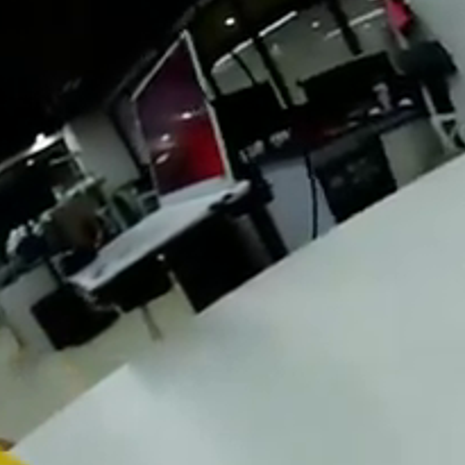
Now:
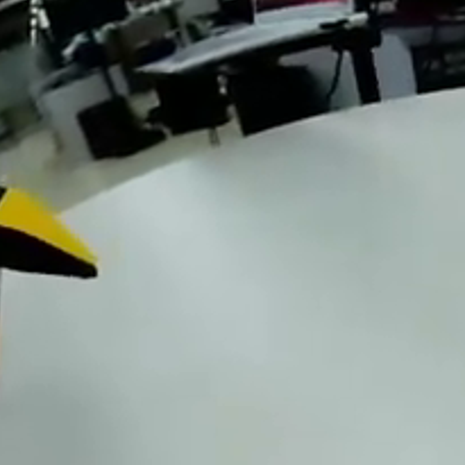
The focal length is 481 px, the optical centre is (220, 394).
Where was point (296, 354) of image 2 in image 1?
out of view
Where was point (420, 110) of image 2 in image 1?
[321, 253]
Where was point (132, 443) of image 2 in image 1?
out of view
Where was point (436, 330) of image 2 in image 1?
out of view
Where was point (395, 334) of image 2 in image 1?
out of view
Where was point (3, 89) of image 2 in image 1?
out of view
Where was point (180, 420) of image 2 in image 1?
out of view
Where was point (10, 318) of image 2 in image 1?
out of view
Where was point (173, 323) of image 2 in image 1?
out of view
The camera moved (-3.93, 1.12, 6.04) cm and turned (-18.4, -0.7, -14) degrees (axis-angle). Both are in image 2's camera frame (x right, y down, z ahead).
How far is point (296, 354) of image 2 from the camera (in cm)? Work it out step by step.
In image 1: out of view, so can't triangulate
Depth by eye ≈ 21.9 cm
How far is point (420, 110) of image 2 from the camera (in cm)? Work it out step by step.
In image 1: (321, 253)
Lens distortion: too large to triangulate
Depth by eye ≈ 45.8 cm
